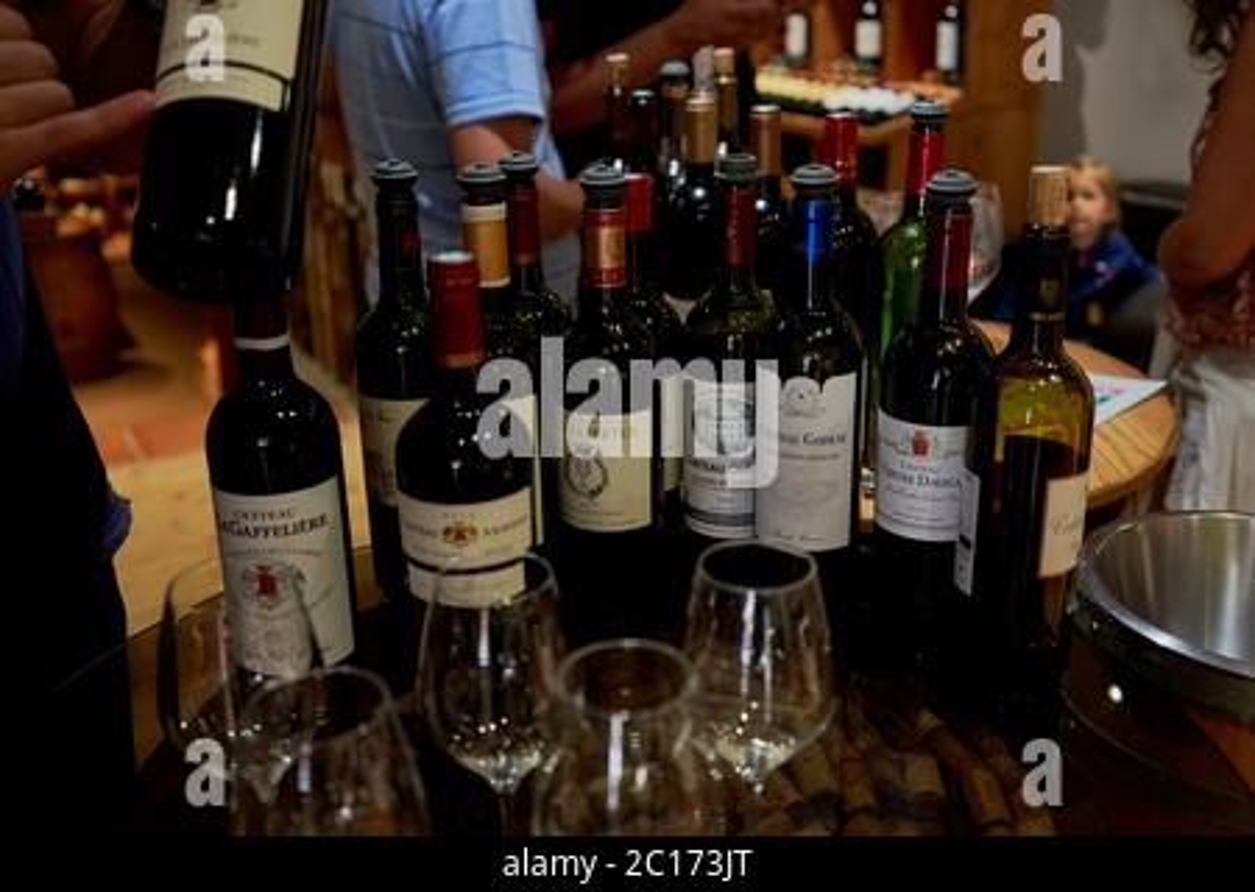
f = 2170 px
the wine bottle near (1027, 480) max extent (mm) = 323
the wine bottle near (1027, 480) est. width (mm) = 67
the bottle label near (285, 575) length (mm) = 97
